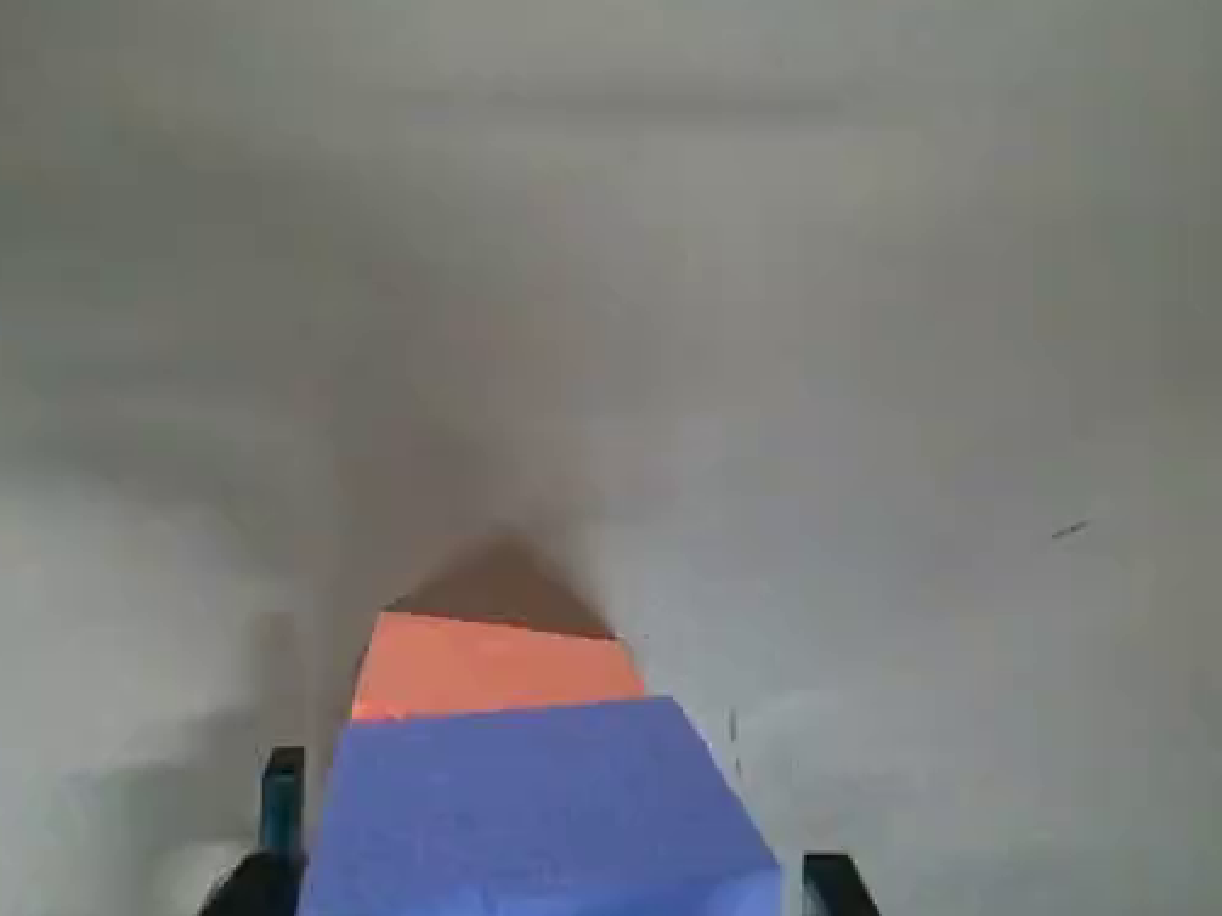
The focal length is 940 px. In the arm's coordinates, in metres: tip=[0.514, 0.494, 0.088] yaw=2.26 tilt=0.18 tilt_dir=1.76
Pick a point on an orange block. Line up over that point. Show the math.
Orange block: at (491, 666)
Spot straight below the gripper: (556, 868)
Error right in the image ≈ -0.007 m
Error up in the image ≈ 0.018 m
Image right, in the arm's axes = (cos(yaw), sin(yaw)) = (cos(2.26), sin(2.26)) = (-0.636, 0.772)
Image up, in the arm's axes = (-sin(yaw), cos(yaw)) = (-0.772, -0.636)
Move = error right · image right + error up · image up = -0.007 · (-0.636, 0.772) + 0.018 · (-0.772, -0.636) = (-0.009, -0.017) m
New position = tip + move = (0.514, 0.494) + (-0.009, -0.017) = (0.505, 0.477) m
Length of the move = √((-0.009)² + (-0.017)²) = 0.019 m
Lined up already (within 0.02 m)? 0.019 < 0.02, so yes
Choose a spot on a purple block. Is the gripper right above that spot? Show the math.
Purple block: at (530, 863)
Spot straight below the gripper: (556, 868)
Error right in the image ≈ -0.006 m
Error up in the image ≈ 0.021 m
Image right, in the arm's axes = (cos(yaw), sin(yaw)) = (cos(2.26), sin(2.26)) = (-0.636, 0.772)
Image up, in the arm's axes = (-sin(yaw), cos(yaw)) = (-0.772, -0.636)
Move = error right · image right + error up · image up = -0.006 · (-0.636, 0.772) + 0.021 · (-0.772, -0.636) = (-0.012, -0.018) m
New position = tip + move = (0.514, 0.494) + (-0.012, -0.018) = (0.502, 0.476) m
Length of the move = √((-0.012)² + (-0.018)²) = 0.022 m
Lined up (within 0.02 m)? 0.022 ≥ 0.02, so no
